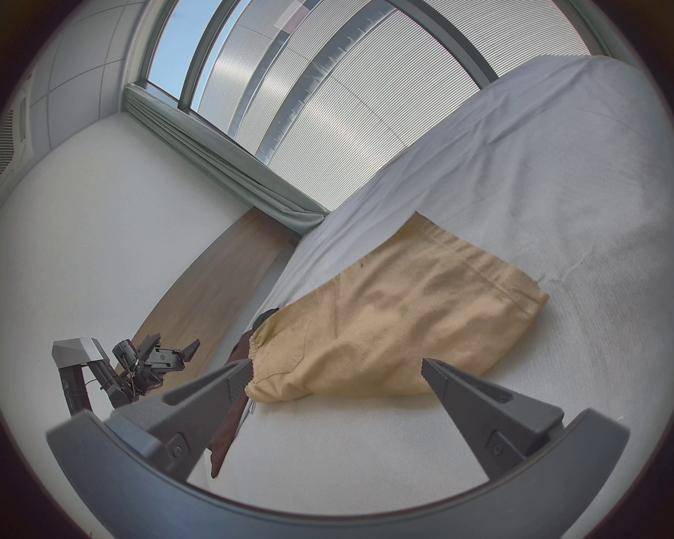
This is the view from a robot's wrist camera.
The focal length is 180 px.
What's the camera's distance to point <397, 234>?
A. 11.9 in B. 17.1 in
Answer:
A. 11.9 in
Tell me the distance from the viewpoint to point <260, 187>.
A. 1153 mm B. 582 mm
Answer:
A. 1153 mm
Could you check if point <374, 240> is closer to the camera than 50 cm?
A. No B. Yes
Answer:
B. Yes
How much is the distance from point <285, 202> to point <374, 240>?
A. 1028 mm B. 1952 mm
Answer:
A. 1028 mm
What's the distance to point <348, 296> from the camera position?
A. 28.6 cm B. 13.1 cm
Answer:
A. 28.6 cm
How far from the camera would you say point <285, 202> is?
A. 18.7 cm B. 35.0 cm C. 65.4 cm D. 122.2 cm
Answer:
D. 122.2 cm
